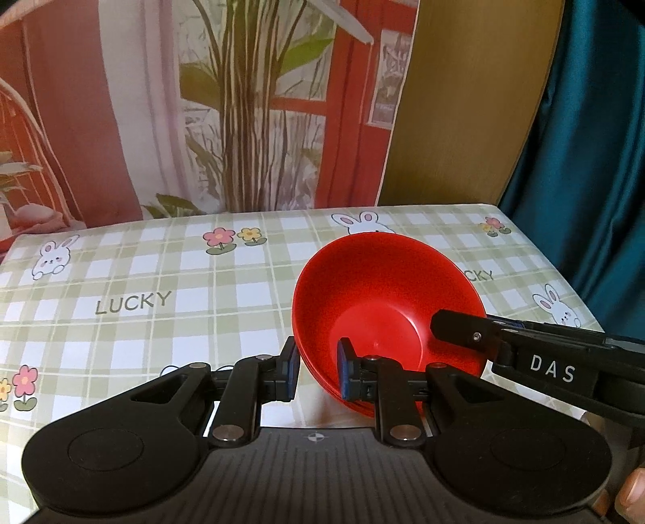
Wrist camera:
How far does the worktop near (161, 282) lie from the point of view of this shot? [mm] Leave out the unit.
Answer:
293
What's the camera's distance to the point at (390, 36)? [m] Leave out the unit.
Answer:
0.285
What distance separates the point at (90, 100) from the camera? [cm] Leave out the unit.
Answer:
23.6
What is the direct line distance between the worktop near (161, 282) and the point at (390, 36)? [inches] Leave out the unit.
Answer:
15.7
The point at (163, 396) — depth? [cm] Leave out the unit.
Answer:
7.2
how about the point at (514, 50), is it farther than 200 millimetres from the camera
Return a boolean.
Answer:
True
